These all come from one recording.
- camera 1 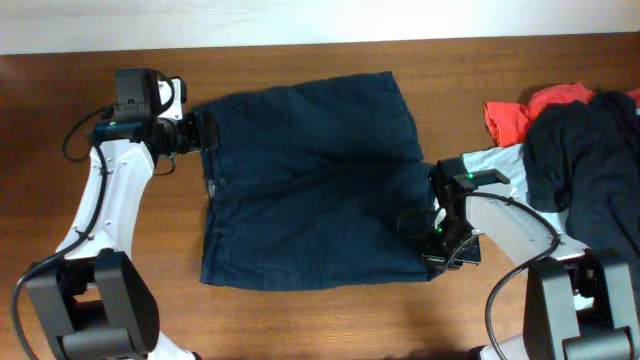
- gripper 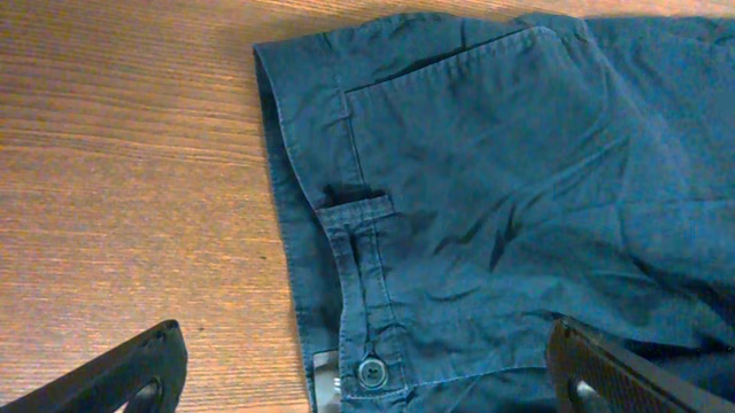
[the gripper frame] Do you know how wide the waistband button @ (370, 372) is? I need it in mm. Measured across, the waistband button @ (370, 372) comes to 18 millimetres.
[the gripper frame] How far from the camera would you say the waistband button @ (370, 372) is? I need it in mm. The depth of the waistband button @ (370, 372) is 223 millimetres.
